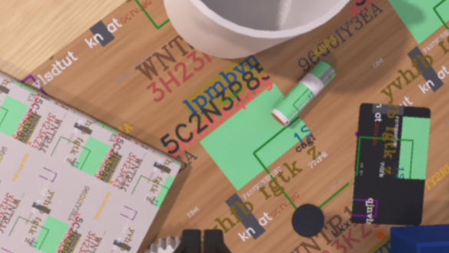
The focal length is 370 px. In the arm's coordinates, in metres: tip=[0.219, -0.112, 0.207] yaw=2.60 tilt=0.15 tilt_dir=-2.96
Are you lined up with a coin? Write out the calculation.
Coin: at (307, 220)
Where the gripper would land: (184, 171)
Error right in the picture: about 0.086 m
Error up in the picture: about -0.036 m
Picture right, in the arm's axes = (cos(yaw), sin(yaw)) = (cos(2.60), sin(2.60)) = (-0.857, 0.516)
Picture up, in the arm's axes = (-sin(yaw), cos(yaw)) = (-0.516, -0.857)
Move = error right * picture right + error up * picture up = 0.086 * (-0.857, 0.516) + (-0.036) * (-0.516, -0.857) = (-0.055, 0.075) m
Target = tip + move = (0.219, -0.112) + (-0.055, 0.075) = (0.164, -0.037) m
Length of the move = sqrt((-0.055)^2 + 0.075^2) = 0.093 m
Lined up (within 0.02 m)? 0.093 >= 0.02, so no
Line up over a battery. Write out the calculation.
Battery: at (303, 92)
Where the gripper would land: (184, 171)
Error right in the picture: about 0.078 m
Error up in the picture: about 0.054 m
Picture right, in the arm's axes = (cos(yaw), sin(yaw)) = (cos(2.60), sin(2.60)) = (-0.857, 0.516)
Picture up, in the arm's axes = (-sin(yaw), cos(yaw)) = (-0.516, -0.857)
Move = error right * picture right + error up * picture up = 0.078 * (-0.857, 0.516) + 0.054 * (-0.516, -0.857) = (-0.095, -0.006) m
Target = tip + move = (0.219, -0.112) + (-0.095, -0.006) = (0.124, -0.118) m
Length of the move = sqrt((-0.095)^2 + (-0.006)^2) = 0.095 m
Lined up before the move (within 0.02 m)? 0.095 >= 0.02, so no
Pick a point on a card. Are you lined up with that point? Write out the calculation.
Card: at (390, 164)
Where the gripper would land: (184, 171)
Error right in the picture: about 0.148 m
Error up in the picture: about 0.002 m
Picture right, in the arm's axes = (cos(yaw), sin(yaw)) = (cos(2.60), sin(2.60)) = (-0.857, 0.516)
Picture up, in the arm's axes = (-sin(yaw), cos(yaw)) = (-0.516, -0.857)
Move = error right * picture right + error up * picture up = 0.148 * (-0.857, 0.516) + 0.002 * (-0.516, -0.857) = (-0.128, 0.075) m
Target = tip + move = (0.219, -0.112) + (-0.128, 0.075) = (0.091, -0.037) m
Length of the move = sqrt((-0.128)^2 + 0.075^2) = 0.148 m
Lined up (within 0.02 m)? 0.148 >= 0.02, so no
